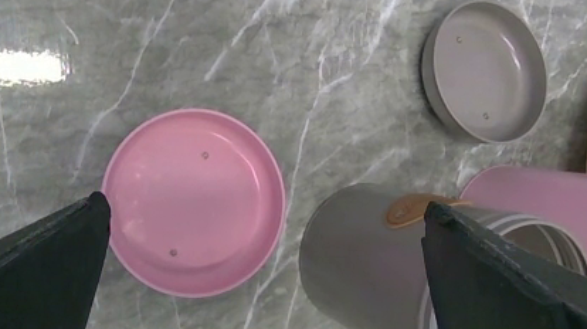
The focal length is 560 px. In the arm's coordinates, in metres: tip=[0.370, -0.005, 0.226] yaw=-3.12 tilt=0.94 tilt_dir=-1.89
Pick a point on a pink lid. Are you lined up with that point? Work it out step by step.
Pink lid: pixel (194, 189)
Where the gripper would land if it went straight down: (135, 170)
Offset right in the image ~ 0.037 m
Offset up in the image ~ -0.013 m
Image right, in the arm's axes = (cos(yaw), sin(yaw)) = (cos(-3.12), sin(-3.12)) = (-1.000, -0.022)
Image up, in the arm's axes = (-sin(yaw), cos(yaw)) = (0.022, -1.000)
Move = offset right * image right + offset up * image up = 0.037 * (-1.000, -0.022) + (-0.013) * (0.022, -1.000) = (-0.037, 0.012) m
Goal = tip + move = (0.370, -0.005) + (-0.037, 0.012) = (0.333, 0.007) m
Distance to move = sqrt((-0.037)**2 + 0.012**2) = 0.039 m
Lined up (within 0.02 m)? 0.039 >= 0.02, so no
